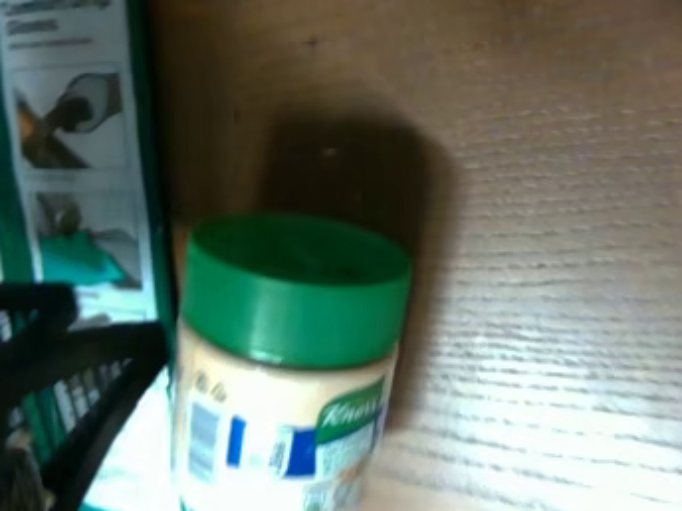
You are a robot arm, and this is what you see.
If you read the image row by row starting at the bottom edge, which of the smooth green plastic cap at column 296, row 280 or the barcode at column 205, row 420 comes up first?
the barcode

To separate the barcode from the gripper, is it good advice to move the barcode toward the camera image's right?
no

